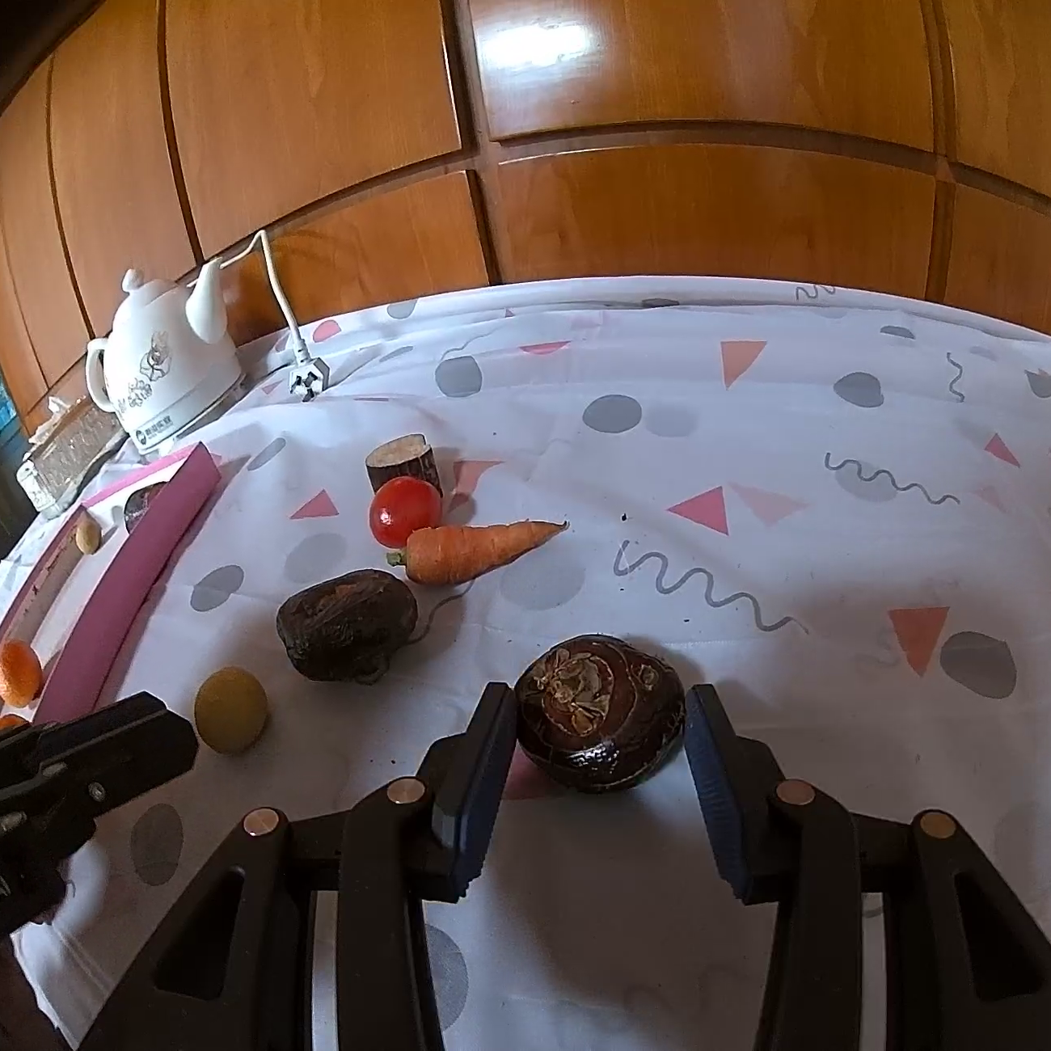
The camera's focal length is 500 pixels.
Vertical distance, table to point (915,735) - 0.000 m
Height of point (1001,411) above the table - 0.016 m
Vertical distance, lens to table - 0.121 m
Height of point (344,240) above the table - 0.106 m
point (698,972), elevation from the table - 0.000 m
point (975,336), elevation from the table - 0.024 m
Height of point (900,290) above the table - 0.041 m
